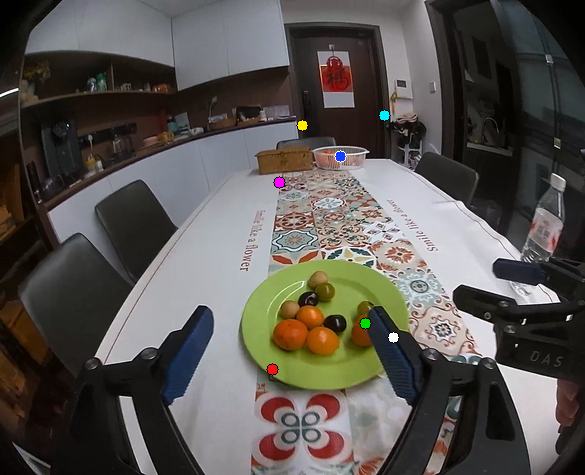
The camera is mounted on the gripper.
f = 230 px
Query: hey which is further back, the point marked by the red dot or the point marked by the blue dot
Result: the point marked by the blue dot
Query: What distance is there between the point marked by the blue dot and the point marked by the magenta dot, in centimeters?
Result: 28.7 centimetres
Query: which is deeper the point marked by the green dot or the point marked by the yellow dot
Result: the point marked by the yellow dot
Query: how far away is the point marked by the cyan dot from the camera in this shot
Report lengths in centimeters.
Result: 186.5 centimetres
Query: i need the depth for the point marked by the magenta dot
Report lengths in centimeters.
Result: 85.8 centimetres
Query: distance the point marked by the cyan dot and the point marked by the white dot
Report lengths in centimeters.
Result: 244.7 centimetres
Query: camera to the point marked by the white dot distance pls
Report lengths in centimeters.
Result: 8.6 centimetres
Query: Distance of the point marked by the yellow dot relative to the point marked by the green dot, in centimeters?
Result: 218.9 centimetres
